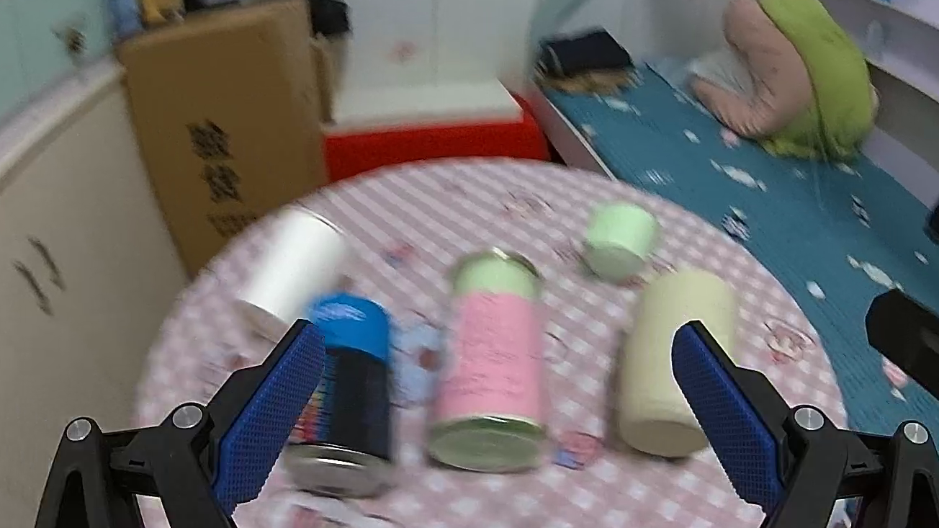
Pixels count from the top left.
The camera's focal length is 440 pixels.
For someone facing the lens head-on, which arm, right or left, would have to reach across their body to touch the white paper cup near [303, 264]?
=> left
After turning the image a quarter turn clockwise, would the pink can near [487, 423] sit above or below the blue-and-black can near [339, 452]?
=> below
Suppose someone at the camera is told the pale green cup near [623, 231] is rightward of the blue-and-black can near [339, 452]. Were they told the truth?
=> yes
If the wrist camera were aimed at the pink can near [487, 423], which way should it pan to aim at the white paper cup near [303, 264], left or right?
=> left
Reading the picture upward from its lower edge, which comes last, the pink can near [487, 423] or the white paper cup near [303, 264]?
=> the white paper cup
In a camera frame with z pointing forward, is the z-offset from the blue-and-black can near [339, 452] to the pale green cup near [623, 231] negative or positive?
=> positive
